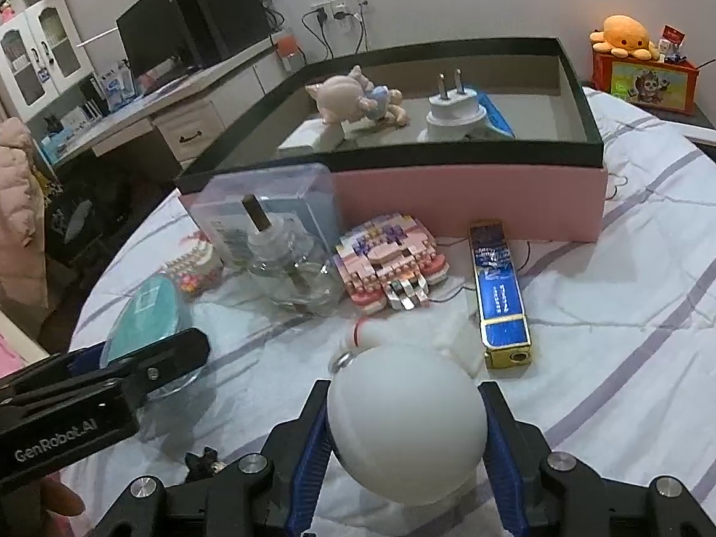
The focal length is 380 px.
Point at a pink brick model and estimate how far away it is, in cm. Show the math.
Pixel: (388, 259)
Opposite edges: (345, 285), (434, 245)
Span in the image = sqrt((434 - 345)^2 + (285 - 245)^2) = 98 px
Real span ≈ 4.8 cm
Depth = focal length * real span / span in the image = 380 * 4.8 / 98 = 18.6 cm
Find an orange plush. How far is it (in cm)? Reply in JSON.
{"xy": [625, 37], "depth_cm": 73.6}
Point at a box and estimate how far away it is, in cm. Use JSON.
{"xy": [652, 84], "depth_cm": 80.1}
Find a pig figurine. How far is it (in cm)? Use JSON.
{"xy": [347, 98], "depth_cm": 27.1}
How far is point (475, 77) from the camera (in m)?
0.331
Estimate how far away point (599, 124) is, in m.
0.259
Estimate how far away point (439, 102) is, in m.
0.200
